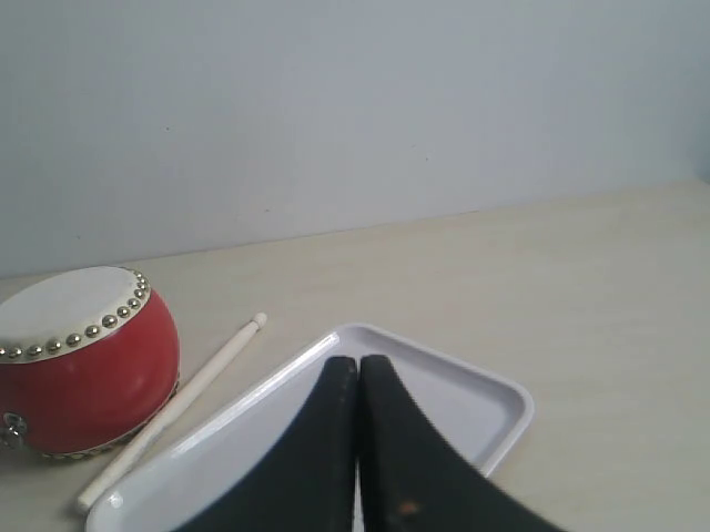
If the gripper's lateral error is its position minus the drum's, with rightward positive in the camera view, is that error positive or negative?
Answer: positive
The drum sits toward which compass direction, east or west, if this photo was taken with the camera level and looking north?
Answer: west
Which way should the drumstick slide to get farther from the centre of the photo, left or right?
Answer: left
